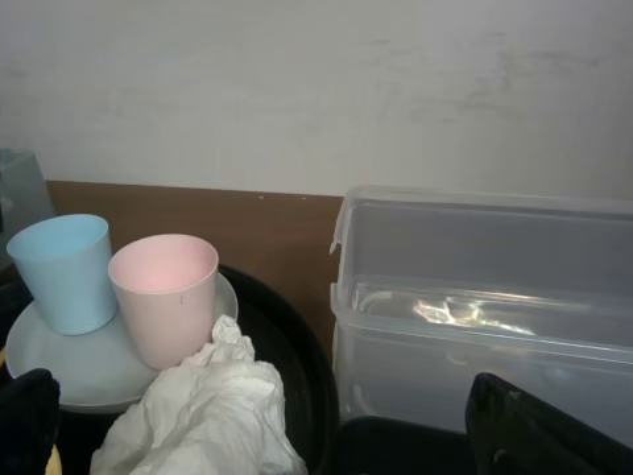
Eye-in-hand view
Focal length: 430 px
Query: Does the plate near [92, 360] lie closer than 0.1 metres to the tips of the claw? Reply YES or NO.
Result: NO
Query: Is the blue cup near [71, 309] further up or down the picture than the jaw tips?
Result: Up
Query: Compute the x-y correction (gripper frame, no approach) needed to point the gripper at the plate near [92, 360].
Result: 0.135 metres left, then 0.161 metres down
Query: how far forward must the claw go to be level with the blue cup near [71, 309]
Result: About 0.217 metres
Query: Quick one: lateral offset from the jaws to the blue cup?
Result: 0.154 metres left
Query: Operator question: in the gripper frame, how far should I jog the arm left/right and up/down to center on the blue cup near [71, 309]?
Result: 0.154 metres left, then 0.126 metres down
